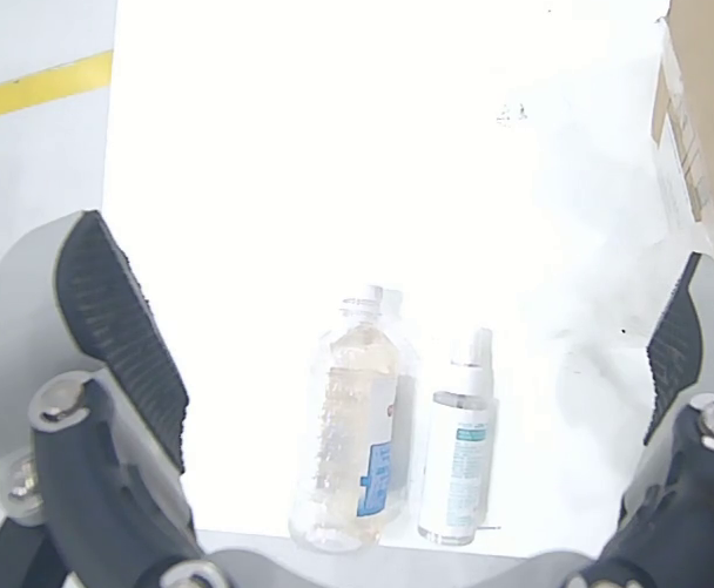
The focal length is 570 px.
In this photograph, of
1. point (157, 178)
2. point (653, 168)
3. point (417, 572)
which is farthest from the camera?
point (157, 178)

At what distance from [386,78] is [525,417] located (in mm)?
272

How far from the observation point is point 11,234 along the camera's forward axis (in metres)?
1.513

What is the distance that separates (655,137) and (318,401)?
0.982 feet

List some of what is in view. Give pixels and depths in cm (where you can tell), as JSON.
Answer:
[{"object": "table", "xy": [330, 78], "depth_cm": 44.3}, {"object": "clear bottle", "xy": [354, 431]}]

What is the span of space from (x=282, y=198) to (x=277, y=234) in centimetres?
3.0

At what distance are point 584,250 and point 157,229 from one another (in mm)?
373

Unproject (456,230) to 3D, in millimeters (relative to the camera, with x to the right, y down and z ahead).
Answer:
(73, -46, 406)

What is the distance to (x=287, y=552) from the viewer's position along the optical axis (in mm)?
471

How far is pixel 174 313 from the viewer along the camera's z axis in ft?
1.691

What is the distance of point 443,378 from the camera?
1.287 feet

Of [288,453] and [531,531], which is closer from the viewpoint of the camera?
[531,531]

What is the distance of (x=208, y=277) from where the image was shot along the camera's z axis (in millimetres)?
502

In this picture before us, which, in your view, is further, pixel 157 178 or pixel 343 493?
pixel 157 178

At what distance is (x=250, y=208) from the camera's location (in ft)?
1.585

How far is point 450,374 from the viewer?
0.390m

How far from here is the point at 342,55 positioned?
43.9 centimetres

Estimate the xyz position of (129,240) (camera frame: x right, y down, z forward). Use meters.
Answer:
(-0.215, -0.051, 0.542)
